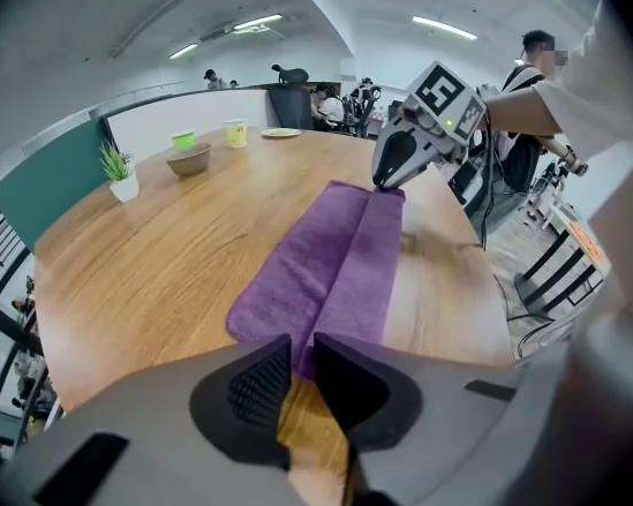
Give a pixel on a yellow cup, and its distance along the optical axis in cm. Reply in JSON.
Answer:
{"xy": [236, 133], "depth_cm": 42.1}

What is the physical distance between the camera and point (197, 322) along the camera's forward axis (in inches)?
4.94

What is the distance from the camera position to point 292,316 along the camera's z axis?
0.141m

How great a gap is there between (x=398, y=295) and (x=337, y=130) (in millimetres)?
2500

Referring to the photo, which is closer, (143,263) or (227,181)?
(143,263)

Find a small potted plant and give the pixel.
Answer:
[119, 176]

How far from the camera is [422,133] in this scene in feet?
0.659

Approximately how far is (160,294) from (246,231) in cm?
12.2

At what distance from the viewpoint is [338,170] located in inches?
14.41

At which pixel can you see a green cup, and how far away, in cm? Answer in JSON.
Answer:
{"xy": [183, 140], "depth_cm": 34.5}

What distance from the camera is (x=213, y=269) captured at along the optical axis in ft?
0.538

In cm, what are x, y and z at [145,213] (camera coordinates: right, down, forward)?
(-29.4, -6.8, 21.7)

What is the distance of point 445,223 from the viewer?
269 mm

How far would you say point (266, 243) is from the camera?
0.195 meters

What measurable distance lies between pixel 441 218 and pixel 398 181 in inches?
4.42

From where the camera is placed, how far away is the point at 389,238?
21.6 centimetres

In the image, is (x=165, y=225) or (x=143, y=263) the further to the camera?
(x=165, y=225)

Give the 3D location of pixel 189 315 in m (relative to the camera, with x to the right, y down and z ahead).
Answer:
(-0.113, 0.057, 0.128)

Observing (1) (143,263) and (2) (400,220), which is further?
(2) (400,220)

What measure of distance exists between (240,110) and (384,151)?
104.2 centimetres
